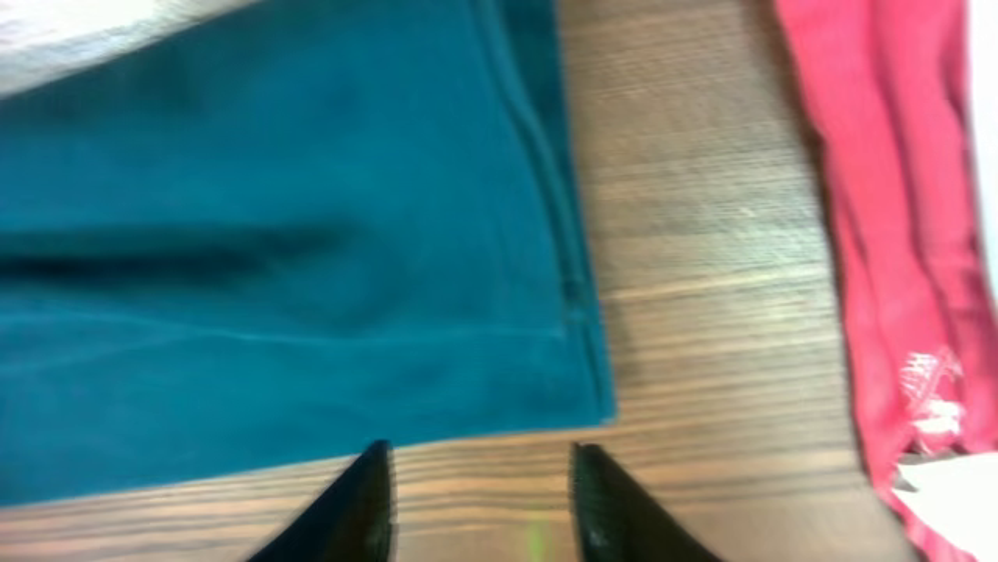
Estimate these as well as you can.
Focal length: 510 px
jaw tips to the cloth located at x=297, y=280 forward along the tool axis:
4 in
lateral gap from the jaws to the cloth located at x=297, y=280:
3 in to the left
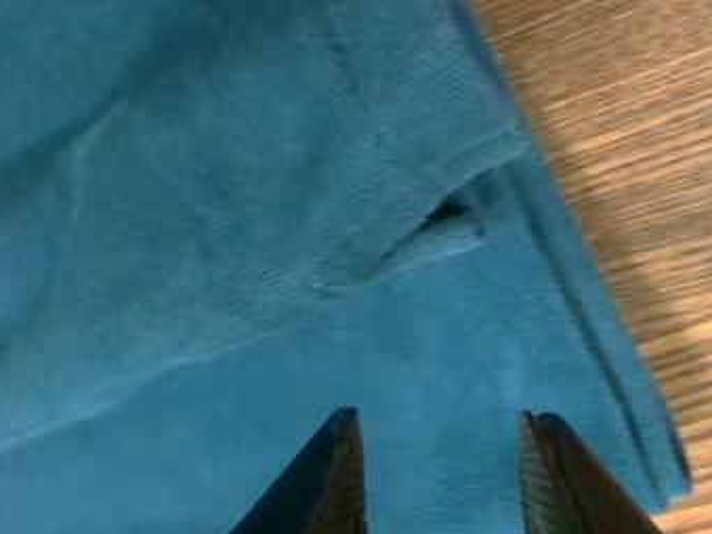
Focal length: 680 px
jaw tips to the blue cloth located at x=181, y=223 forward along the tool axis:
2 in
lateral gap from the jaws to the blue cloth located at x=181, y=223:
2 in to the left
